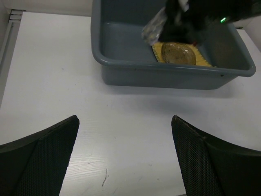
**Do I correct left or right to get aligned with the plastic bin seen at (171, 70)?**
right

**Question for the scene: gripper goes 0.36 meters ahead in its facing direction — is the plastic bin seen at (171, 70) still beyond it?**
no

